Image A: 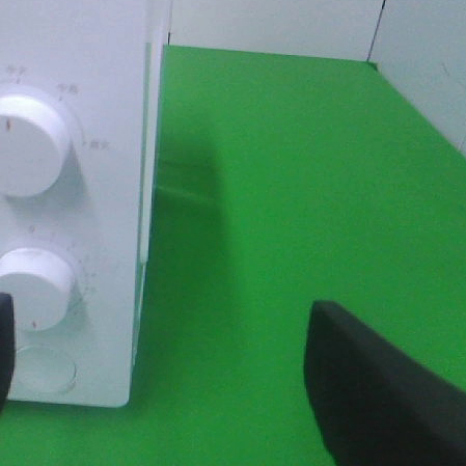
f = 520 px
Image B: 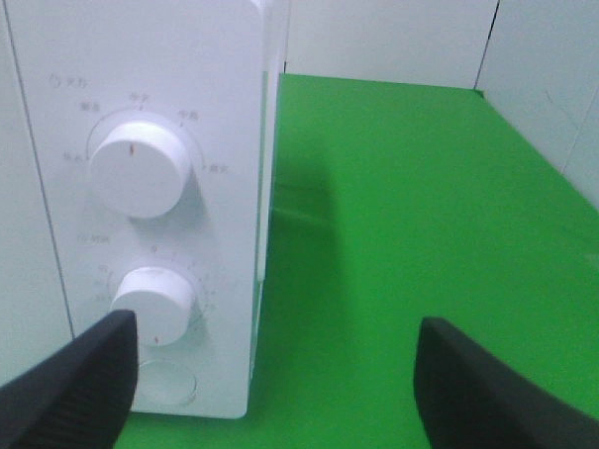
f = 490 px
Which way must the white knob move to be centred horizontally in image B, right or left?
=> Right
